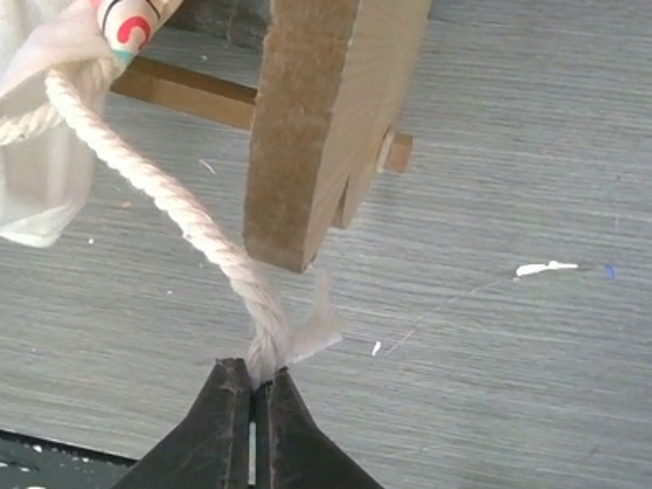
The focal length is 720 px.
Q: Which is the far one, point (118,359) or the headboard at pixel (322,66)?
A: Point (118,359) is the farther one.
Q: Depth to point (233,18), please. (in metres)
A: About 0.330 metres from the camera.
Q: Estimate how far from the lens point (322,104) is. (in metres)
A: Maybe 0.084 metres.
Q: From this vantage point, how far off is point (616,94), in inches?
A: Looks like 12.6 inches.
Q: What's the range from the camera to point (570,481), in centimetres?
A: Maybe 37.0 centimetres.
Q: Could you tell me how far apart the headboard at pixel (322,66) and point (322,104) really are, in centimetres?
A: That's roughly 0.4 centimetres.
